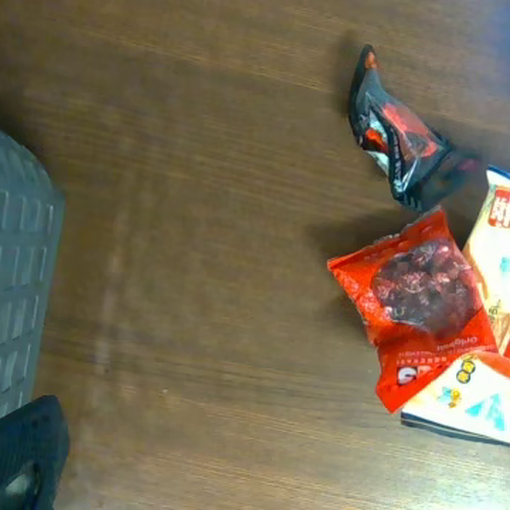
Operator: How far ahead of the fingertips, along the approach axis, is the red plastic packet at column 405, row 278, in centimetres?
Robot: It's 24.1 cm.
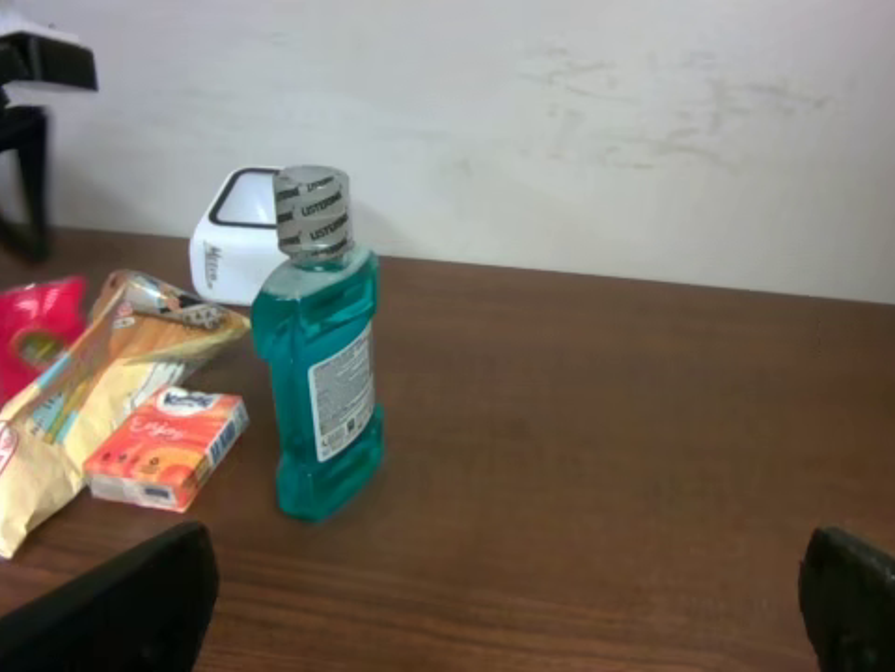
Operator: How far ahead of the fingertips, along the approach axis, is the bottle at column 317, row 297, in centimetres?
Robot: It's 17.3 cm.
